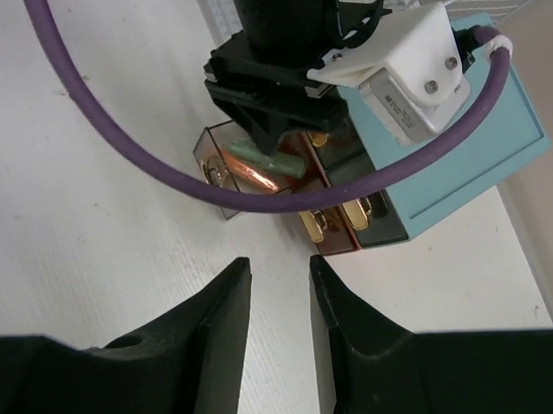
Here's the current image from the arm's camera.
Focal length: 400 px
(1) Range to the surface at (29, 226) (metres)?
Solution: 0.344m.
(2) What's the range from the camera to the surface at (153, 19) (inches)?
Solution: I'd estimate 16.8in.
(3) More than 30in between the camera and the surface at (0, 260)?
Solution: no
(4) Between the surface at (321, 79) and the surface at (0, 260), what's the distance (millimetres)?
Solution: Somewhere around 299mm.
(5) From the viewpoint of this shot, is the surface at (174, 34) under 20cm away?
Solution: no
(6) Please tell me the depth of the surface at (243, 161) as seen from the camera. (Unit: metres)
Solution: Close to 0.387m.
